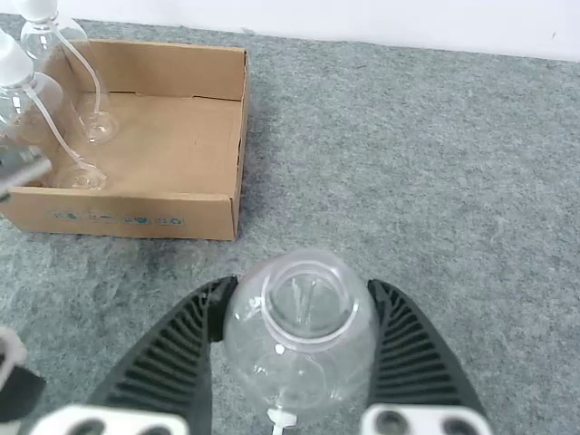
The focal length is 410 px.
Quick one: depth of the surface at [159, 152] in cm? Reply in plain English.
The surface at [159, 152] sits 33.9 cm from the camera.

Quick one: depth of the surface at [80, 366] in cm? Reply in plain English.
The surface at [80, 366] sits 25.0 cm from the camera.

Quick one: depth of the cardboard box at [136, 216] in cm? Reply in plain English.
The cardboard box at [136, 216] sits 27.1 cm from the camera.

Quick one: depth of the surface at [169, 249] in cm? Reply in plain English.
The surface at [169, 249] sits 29.5 cm from the camera.

